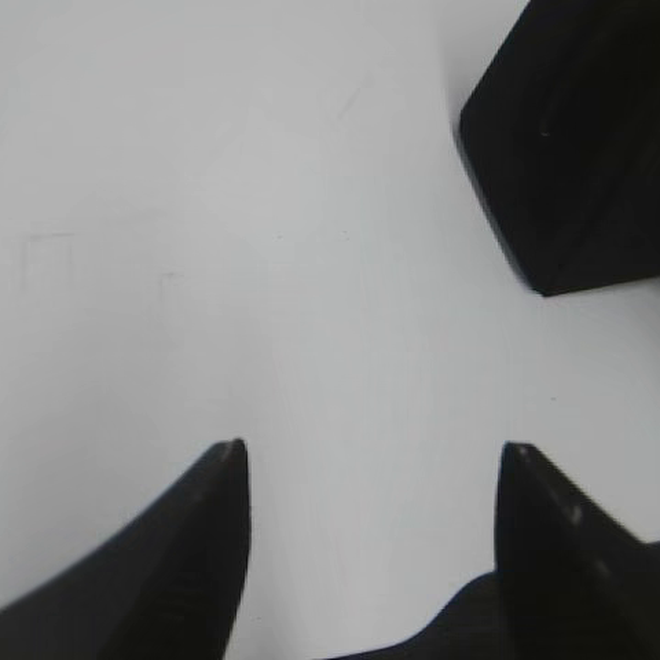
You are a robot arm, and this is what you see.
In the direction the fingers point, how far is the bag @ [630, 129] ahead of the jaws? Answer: approx. 25.5 cm
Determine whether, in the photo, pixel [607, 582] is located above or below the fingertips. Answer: below
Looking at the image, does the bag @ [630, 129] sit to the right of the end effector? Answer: yes
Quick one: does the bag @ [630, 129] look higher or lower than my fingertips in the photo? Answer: higher
